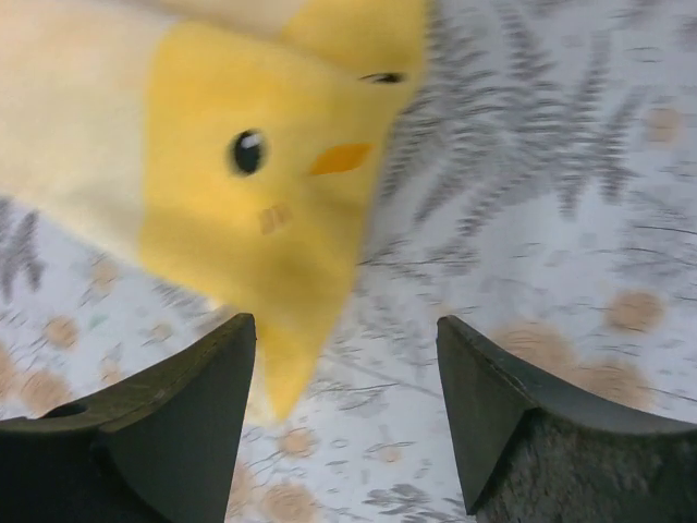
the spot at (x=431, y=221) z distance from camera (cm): 21.5
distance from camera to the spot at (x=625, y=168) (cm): 20.1
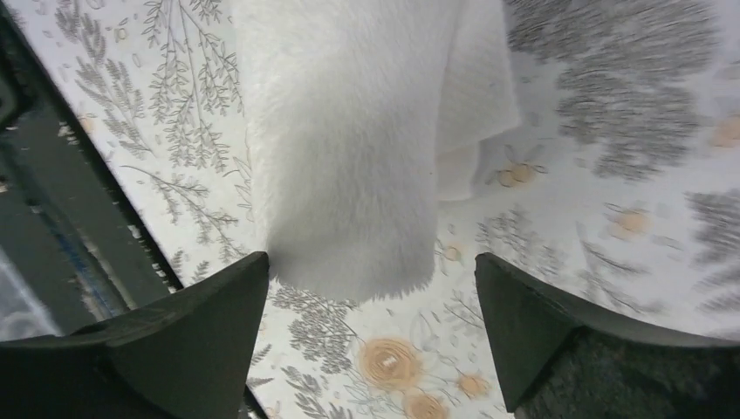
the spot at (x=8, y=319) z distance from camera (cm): 30.2
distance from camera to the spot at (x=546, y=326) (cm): 8.8
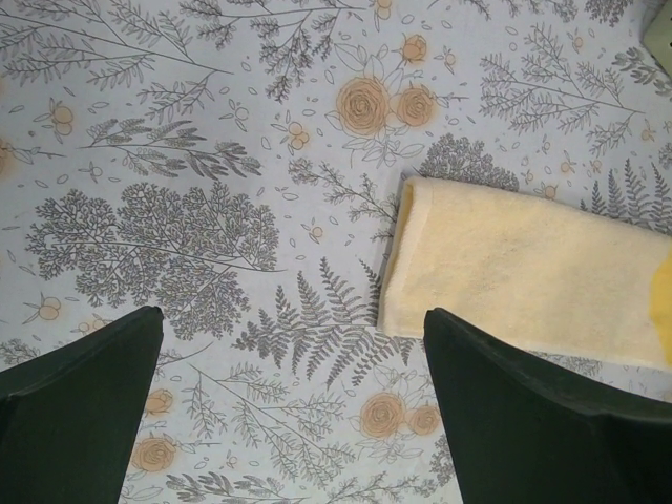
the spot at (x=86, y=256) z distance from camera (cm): 26.9
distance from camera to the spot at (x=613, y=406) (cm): 7.3
